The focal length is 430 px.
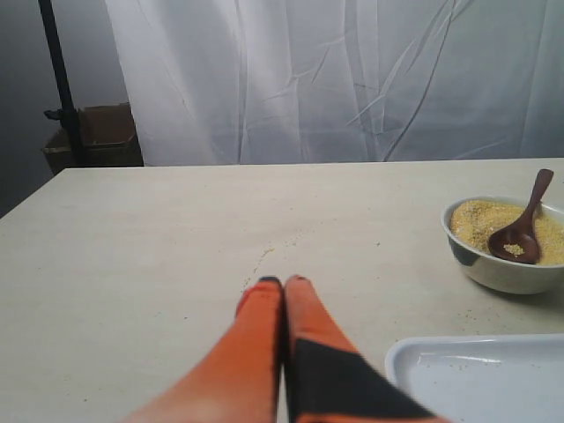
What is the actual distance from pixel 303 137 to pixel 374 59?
0.196m

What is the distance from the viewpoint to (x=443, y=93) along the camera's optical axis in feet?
2.661

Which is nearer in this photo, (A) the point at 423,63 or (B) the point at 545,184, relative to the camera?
(B) the point at 545,184

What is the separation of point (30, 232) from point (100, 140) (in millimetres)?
602

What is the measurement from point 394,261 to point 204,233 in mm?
238

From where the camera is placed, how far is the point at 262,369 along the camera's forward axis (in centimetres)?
7.3

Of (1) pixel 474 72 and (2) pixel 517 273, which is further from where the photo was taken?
(1) pixel 474 72

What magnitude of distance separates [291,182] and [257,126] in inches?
9.02

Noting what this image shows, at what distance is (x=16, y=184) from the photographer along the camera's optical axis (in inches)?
50.13

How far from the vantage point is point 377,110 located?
0.833 metres

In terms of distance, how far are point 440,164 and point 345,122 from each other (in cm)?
21.5

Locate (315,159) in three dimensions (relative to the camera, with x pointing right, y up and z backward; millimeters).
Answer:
(73, 68, -889)

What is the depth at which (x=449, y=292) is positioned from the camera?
428 millimetres

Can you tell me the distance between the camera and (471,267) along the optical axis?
416 mm

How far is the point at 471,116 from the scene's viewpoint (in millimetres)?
824

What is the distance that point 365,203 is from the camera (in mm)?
603

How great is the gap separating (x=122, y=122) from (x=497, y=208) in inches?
37.36

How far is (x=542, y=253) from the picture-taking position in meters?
0.416

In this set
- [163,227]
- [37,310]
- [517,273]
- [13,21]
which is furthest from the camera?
[13,21]

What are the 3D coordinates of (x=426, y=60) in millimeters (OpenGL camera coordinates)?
(264, 237, -788)

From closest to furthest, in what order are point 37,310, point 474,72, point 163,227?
1. point 37,310
2. point 163,227
3. point 474,72

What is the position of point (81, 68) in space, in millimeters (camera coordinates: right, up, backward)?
(-533, 331, -1173)

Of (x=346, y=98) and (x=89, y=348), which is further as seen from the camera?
(x=346, y=98)
